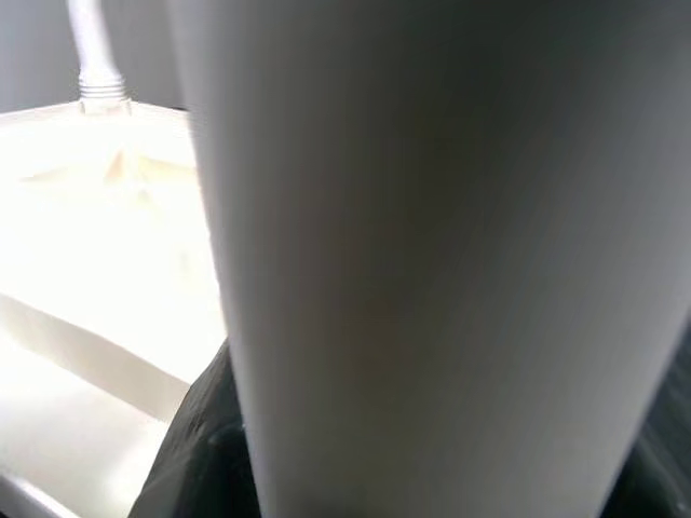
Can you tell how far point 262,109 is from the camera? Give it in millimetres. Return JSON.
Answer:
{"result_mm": 48}
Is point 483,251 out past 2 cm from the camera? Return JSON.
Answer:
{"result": true}
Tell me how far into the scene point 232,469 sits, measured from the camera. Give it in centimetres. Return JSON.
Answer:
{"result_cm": 6.2}
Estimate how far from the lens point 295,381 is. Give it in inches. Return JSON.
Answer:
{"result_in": 2.3}
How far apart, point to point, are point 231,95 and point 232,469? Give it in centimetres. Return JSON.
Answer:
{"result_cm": 5.1}
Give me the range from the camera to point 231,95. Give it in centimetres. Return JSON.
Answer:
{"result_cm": 4.9}
